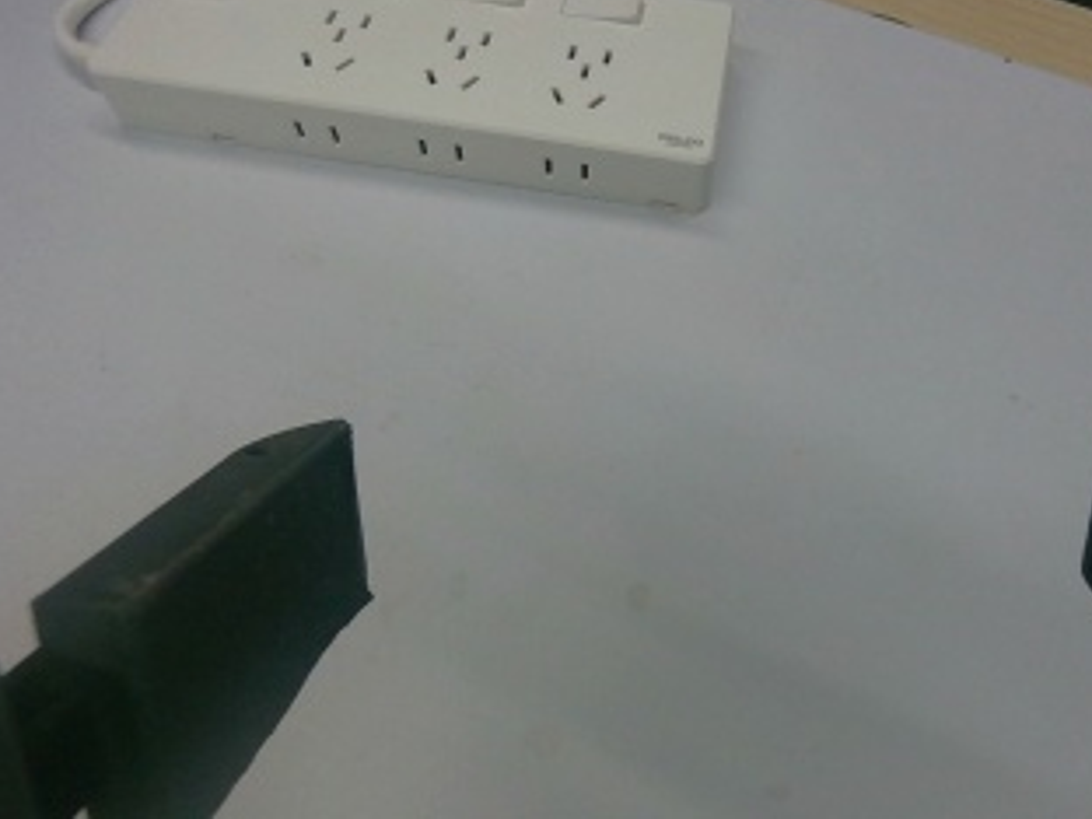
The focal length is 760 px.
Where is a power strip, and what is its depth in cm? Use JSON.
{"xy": [540, 82], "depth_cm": 25.9}
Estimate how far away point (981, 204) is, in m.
0.276
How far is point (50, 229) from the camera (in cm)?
25.0
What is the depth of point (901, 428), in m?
0.230
